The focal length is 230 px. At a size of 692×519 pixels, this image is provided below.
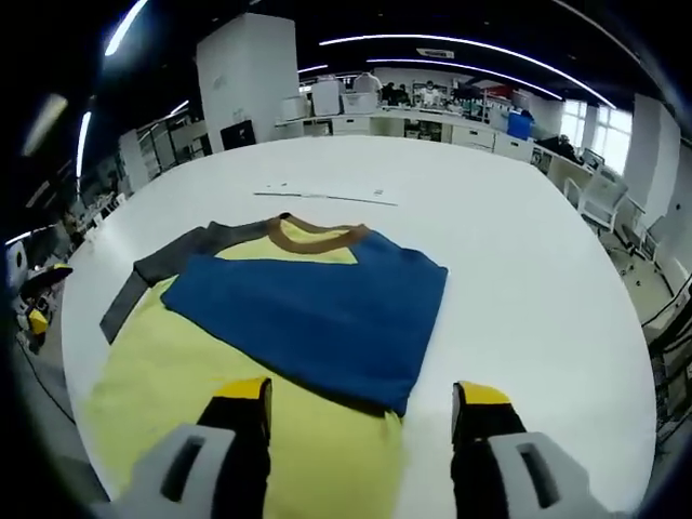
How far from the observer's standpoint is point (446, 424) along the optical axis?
122mm

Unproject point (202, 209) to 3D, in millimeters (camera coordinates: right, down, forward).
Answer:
(-342, -149, 406)

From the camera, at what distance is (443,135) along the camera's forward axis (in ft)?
11.034

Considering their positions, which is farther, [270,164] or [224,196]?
[270,164]

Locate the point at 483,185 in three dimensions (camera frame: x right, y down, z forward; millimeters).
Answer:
(277, -198, 413)

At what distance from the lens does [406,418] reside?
0.129m

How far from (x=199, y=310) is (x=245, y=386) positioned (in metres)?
0.160

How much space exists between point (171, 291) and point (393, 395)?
27.8 centimetres

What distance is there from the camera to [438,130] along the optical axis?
11.298ft

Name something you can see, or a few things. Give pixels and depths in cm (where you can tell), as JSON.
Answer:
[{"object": "thin pale strip", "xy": [324, 196], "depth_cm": 37.6}, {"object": "brown collar", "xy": [314, 229], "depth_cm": 29.4}, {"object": "grey sleeve", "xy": [151, 283]}, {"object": "blue sleeve", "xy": [314, 314], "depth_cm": 19.2}]

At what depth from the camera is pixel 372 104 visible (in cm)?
172.5

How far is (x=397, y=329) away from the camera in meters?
0.175

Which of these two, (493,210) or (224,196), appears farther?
(224,196)

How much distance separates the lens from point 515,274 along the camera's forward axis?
0.220 metres

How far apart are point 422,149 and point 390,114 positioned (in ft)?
5.608

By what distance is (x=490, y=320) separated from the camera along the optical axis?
18.0cm

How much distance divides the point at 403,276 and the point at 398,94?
5.658 metres

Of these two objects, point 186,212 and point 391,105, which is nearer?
point 186,212
